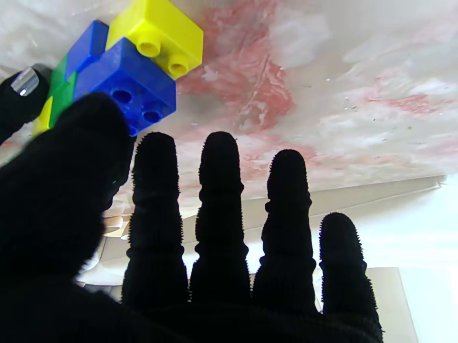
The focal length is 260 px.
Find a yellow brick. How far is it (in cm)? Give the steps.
Location: (165, 36)
Edge pixels: (118, 16), (201, 53)
Size in pixels = √((201 - 118)² + (53 - 16)²) = 91 px
Actual size ≈ 4.1 cm
Distance from the camera = focal length · actual size / size in pixels = 260 · 4.1 / 91 = 11.7 cm
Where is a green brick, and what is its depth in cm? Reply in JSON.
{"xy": [64, 92], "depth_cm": 13.1}
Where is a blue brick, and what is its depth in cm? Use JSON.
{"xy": [123, 75], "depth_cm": 10.5}
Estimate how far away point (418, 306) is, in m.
0.342
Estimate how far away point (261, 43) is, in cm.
14.1
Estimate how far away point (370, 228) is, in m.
0.390
